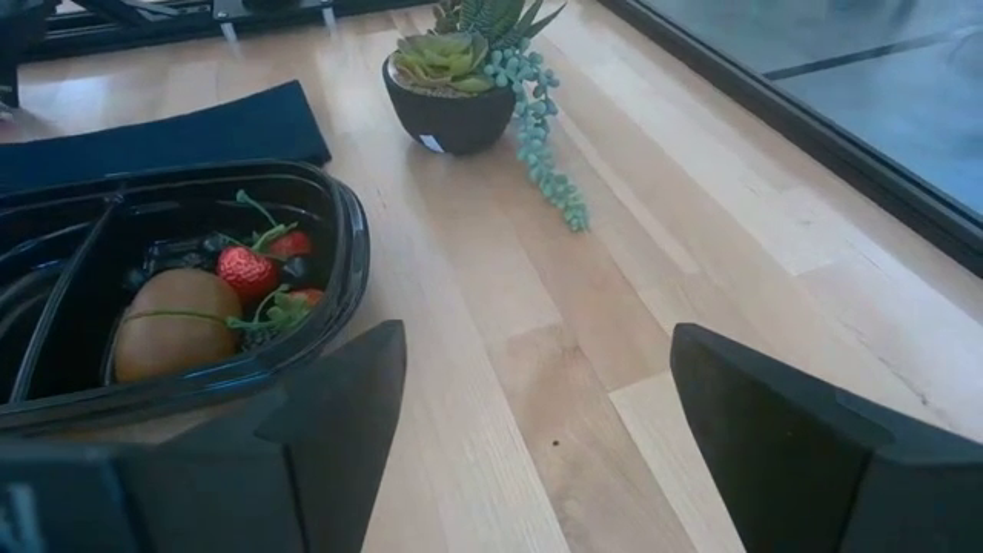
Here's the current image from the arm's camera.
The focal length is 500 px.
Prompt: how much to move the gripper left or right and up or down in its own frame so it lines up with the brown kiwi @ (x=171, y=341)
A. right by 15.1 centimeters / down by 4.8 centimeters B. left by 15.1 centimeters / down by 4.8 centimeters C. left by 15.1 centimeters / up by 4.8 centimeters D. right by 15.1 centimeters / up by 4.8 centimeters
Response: B

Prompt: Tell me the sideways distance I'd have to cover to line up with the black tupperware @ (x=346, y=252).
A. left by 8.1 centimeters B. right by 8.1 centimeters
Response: A

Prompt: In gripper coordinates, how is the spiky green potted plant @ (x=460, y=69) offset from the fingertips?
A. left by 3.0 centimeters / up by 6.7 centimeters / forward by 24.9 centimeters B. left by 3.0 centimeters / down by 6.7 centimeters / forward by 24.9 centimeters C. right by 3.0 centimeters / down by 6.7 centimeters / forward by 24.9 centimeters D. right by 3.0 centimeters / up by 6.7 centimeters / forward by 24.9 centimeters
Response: A

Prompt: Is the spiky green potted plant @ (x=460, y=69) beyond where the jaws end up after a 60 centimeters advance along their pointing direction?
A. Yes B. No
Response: B

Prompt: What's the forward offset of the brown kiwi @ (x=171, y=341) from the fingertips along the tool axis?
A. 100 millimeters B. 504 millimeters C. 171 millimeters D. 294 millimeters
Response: A

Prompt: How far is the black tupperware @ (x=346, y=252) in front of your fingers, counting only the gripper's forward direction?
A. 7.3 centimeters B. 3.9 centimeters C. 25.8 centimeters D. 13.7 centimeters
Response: D

